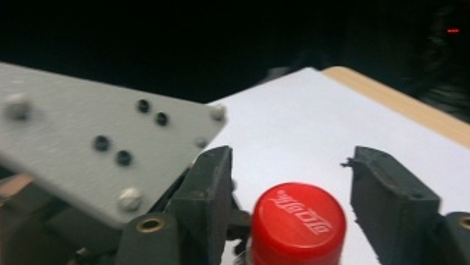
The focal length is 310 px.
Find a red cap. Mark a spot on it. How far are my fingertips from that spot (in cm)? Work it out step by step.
Where the fingertips would meet: pixel (290, 170), depth ≈ 11.2 cm
Red cap: pixel (298, 222), depth ≈ 8.1 cm
Forward = object depth − fingertip depth = 8.1 − 11.2 = -3.1 cm
Right of the fingertips ≈ 0.0 cm
Down from the fingertips ≈ 1.2 cm
Distance = √(forward² + right² + down²) = √((-3.1)² + 0.0² + 1.2²) = 3.3 cm
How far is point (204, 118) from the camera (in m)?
0.12
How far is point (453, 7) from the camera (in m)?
1.65
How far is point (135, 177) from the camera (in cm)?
8.9
